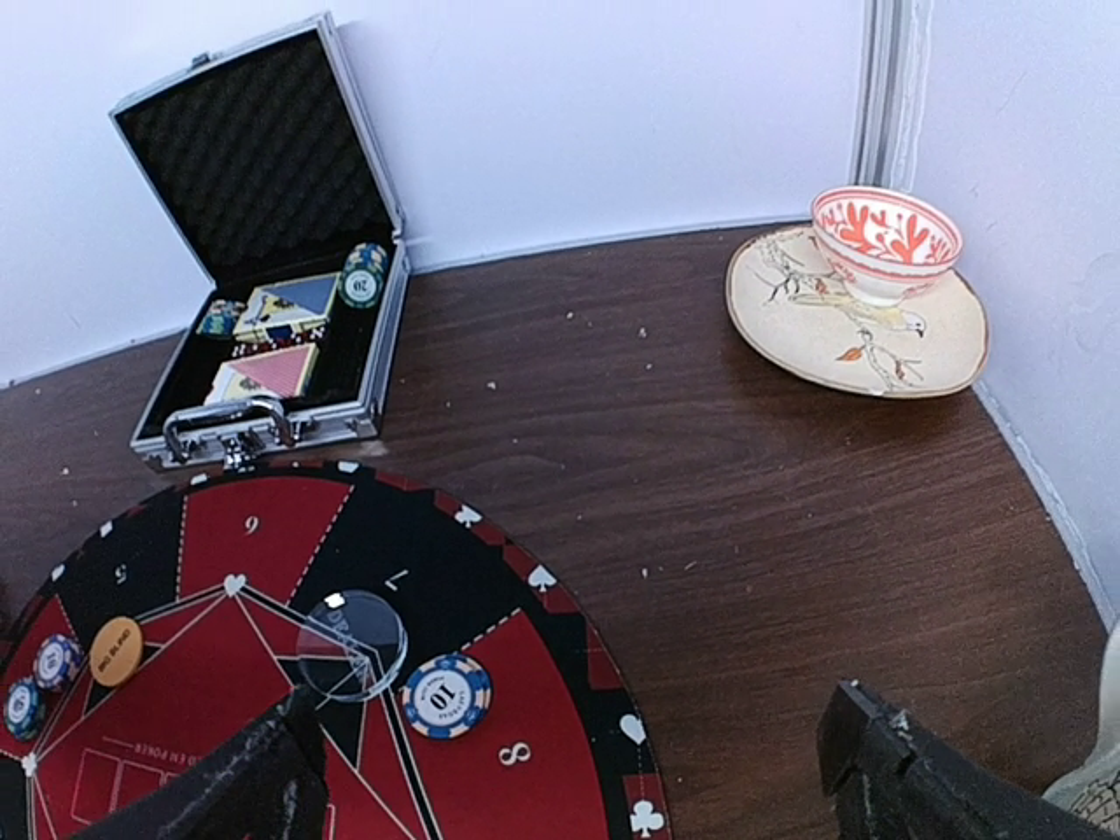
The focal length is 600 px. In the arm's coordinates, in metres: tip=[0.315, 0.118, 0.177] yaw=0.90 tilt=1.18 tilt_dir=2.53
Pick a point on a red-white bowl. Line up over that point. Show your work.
Red-white bowl: at (884, 240)
Where the gripper would land: (632, 815)
Offset right in the image ≈ 0.232 m
Offset up in the image ≈ 0.359 m
Image right, in the arm's axes = (cos(yaw), sin(yaw)) = (cos(0.90), sin(0.90)) = (0.622, 0.783)
Image up, in the arm's axes = (-sin(yaw), cos(yaw)) = (-0.783, 0.622)
Move = offset right × image right + offset up × image up = 0.232 × (0.622, 0.783) + 0.359 × (-0.783, 0.622) = (-0.137, 0.405) m
Goal = tip + move = (0.315, 0.118) + (-0.137, 0.405) = (0.178, 0.523) m
Length of the move = √((-0.137)² + 0.405²) = 0.428 m
Already lined up (within 0.02 m)? 0.428 ≥ 0.02, so no
